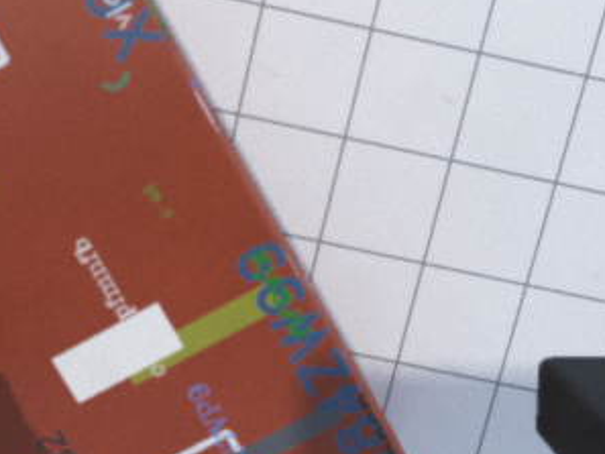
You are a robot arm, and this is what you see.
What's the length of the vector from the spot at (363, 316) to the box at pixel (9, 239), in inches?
3.5 in
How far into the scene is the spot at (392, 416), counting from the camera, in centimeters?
22.1 cm
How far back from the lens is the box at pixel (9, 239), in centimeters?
16.2 cm
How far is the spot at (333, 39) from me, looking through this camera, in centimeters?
19.8 cm
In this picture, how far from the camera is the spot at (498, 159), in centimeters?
20.8 cm
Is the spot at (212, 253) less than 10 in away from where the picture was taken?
yep
